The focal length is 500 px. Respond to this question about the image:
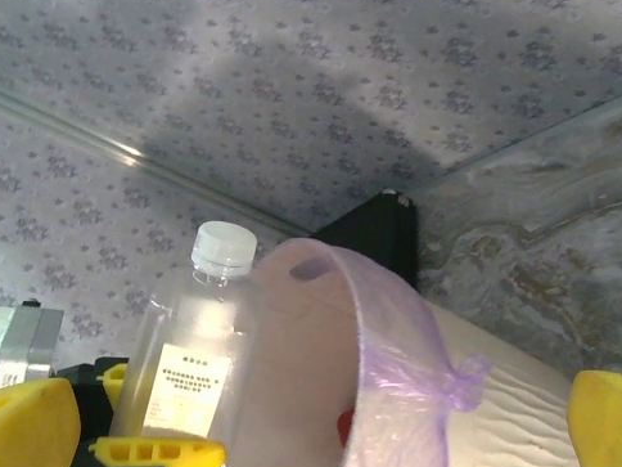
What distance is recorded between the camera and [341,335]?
53.4cm

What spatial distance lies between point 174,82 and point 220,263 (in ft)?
1.77

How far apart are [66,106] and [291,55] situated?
42.3 centimetres

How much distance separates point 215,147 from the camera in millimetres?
846

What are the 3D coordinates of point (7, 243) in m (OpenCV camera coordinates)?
(-0.461, 0.015, 0.764)

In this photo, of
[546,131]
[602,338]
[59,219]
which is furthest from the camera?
[59,219]

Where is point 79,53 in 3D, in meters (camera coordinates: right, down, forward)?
(-0.325, -0.252, 0.691)

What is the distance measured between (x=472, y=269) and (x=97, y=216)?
607mm

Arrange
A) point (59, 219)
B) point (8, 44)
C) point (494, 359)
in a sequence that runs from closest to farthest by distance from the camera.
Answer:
point (494, 359), point (8, 44), point (59, 219)

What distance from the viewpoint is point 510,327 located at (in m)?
0.57

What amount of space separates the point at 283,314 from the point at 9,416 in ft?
1.42

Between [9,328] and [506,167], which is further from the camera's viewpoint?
[506,167]

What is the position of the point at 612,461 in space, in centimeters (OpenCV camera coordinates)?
(4.9, 3.7, 8.3)

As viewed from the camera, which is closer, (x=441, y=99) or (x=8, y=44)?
(x=441, y=99)

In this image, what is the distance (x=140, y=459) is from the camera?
0.25 m

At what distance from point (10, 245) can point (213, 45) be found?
1.450 feet

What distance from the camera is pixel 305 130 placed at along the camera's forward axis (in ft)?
2.49

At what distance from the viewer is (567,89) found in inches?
23.09

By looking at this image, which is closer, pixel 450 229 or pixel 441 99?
pixel 441 99

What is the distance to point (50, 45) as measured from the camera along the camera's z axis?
0.69 metres

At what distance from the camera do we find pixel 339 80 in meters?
0.65

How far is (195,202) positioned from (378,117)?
418 millimetres

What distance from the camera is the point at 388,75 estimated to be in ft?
2.04
